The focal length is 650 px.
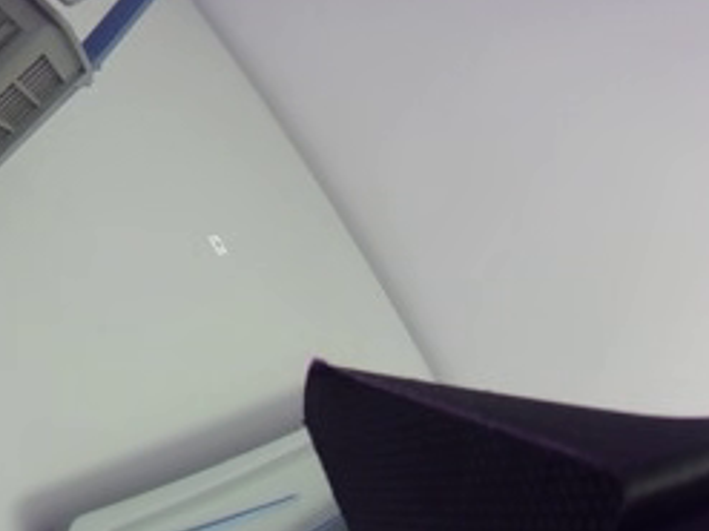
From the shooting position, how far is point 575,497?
0.185 ft

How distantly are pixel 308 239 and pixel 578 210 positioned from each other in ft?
0.971

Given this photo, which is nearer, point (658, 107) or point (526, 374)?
point (658, 107)

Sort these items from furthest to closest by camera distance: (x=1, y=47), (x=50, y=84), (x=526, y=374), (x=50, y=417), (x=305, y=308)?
1. (x=526, y=374)
2. (x=305, y=308)
3. (x=50, y=417)
4. (x=50, y=84)
5. (x=1, y=47)

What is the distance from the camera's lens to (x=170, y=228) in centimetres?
48.1

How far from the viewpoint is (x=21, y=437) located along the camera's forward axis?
0.929 feet

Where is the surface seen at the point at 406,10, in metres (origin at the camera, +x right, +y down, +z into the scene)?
(0.074, -0.286, 0.716)

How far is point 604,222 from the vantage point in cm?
67.2

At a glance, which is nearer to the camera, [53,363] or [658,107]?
[53,363]

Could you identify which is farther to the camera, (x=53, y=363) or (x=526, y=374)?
(x=526, y=374)

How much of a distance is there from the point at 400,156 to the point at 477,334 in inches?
8.59

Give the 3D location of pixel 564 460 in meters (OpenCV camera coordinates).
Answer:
(0.021, 0.018, 0.058)

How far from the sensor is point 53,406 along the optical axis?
309mm

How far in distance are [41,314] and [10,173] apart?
0.103m

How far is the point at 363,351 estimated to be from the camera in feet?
2.063

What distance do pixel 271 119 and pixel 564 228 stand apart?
1.200ft

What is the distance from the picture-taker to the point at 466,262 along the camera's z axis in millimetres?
733

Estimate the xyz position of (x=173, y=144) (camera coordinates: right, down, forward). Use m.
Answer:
(-0.157, -0.106, 0.551)

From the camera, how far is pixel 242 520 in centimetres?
38.1

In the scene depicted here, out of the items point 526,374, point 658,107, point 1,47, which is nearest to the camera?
point 1,47

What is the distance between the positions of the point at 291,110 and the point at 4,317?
536mm

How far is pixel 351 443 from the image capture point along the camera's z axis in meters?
0.096

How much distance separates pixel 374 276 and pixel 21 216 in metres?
0.456
